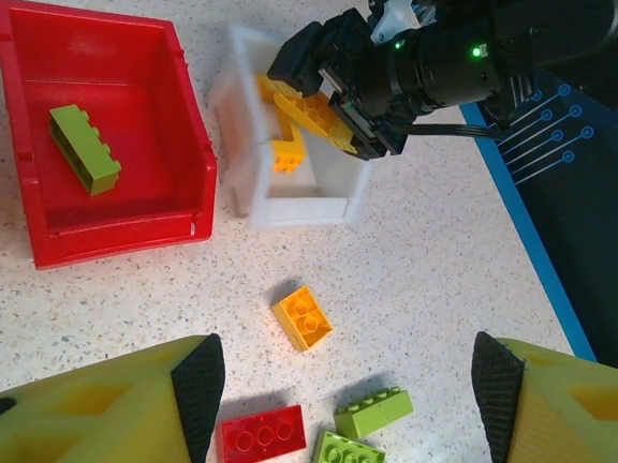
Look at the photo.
If a robot misplaced the yellow lego near (298, 313) onto the green lego near (77, 140)'s location, which direction in the image fixes it, left or right?
A. left B. right
B. right
In a left-right flipped copy of this image, is the gripper to the right or left of the red lego near (268, 435)?
A. right B. left
B. left
If you scatter-plot the objects' pixel coordinates on matplotlib's default y-up axes without inverting them, which of the red lego near (268, 435) or the yellow lego near (298, 313) is plotted lower?
A. the yellow lego B. the red lego
A. the yellow lego
Pushing the red lego near (268, 435) in a straight line until it touches the green lego near (77, 140): which way does the red lego near (268, 435) travel in the camera's view, left or right?
A. left B. right
A. left
